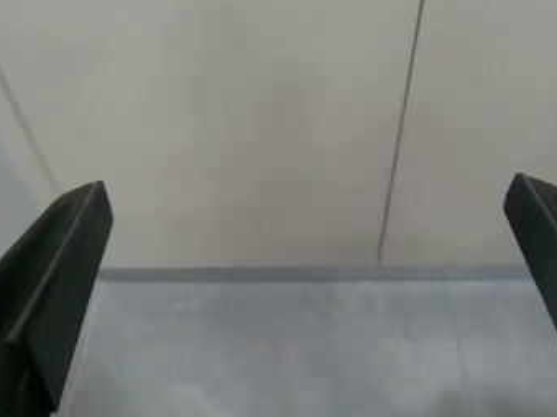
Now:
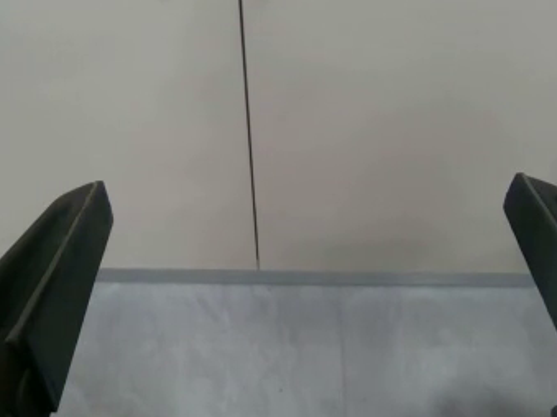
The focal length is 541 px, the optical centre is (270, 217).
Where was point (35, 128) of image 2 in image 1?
[184, 131]
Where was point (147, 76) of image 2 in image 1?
[307, 76]
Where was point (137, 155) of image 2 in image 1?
[279, 154]
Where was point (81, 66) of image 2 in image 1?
[244, 68]
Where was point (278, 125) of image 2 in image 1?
[424, 121]
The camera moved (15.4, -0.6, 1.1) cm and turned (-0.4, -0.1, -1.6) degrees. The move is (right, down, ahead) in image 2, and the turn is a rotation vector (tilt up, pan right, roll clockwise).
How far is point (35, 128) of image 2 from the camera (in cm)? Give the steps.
In image 1: (184, 131)
Lens distortion: small
With the camera's turn undone = (184, 131) rotated by (0.4, 0.1, 1.6) degrees = (187, 125)
Parallax in x = 187 - 35 = 152 px
Pixels from centre = 187 - 270 = -83 px
Depth = (focal length * move right - pixels from centre * move ahead) / parallax = (541 * 15.4 - (-83) * 1.1) / 152 = (8331.4 - (-91.3)) / 152 = 8422.7 / 152 = 55.4 cm
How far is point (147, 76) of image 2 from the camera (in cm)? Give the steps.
In image 1: (307, 76)
Lens distortion: small
With the camera's turn undone = (307, 76) rotated by (0.4, 0.1, 1.6) degrees = (312, 73)
Parallax in x = 312 - 147 = 165 px
Pixels from centre = 312 - 270 = 42 px
Depth = (focal length * move right - pixels from centre * move ahead) / parallax = (541 * 15.4 - 42 * 1.1) / 165 = (8331.4 - 46.2) / 165 = 8285.2 / 165 = 50.2 cm
